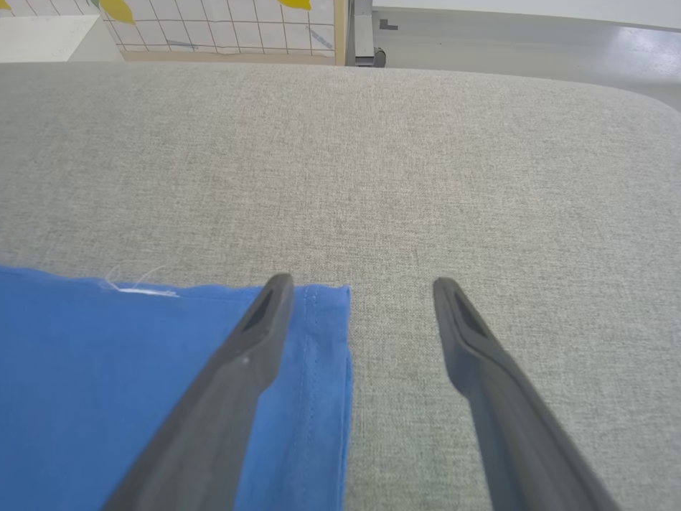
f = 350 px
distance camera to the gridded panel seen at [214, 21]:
67.9 cm.
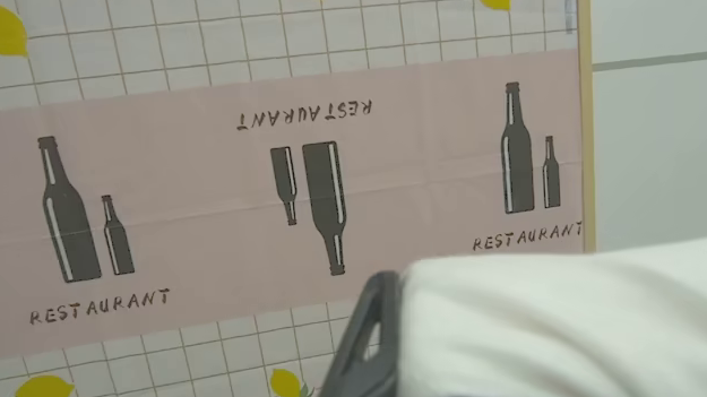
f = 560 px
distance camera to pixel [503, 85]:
76.0 cm.
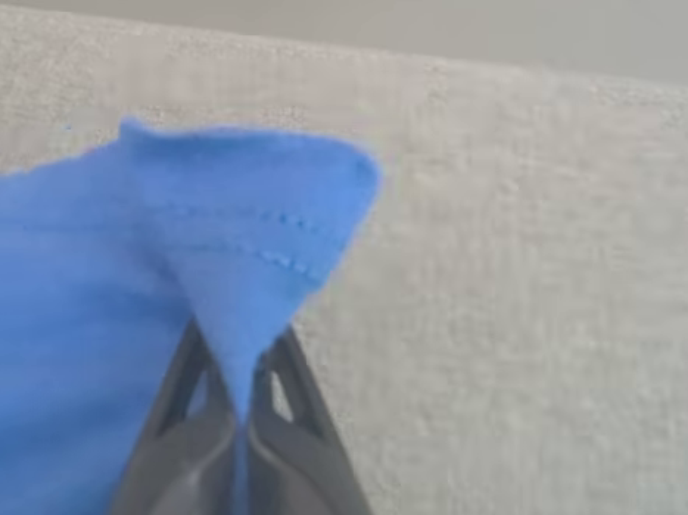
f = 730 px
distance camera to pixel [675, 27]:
71.6 cm.
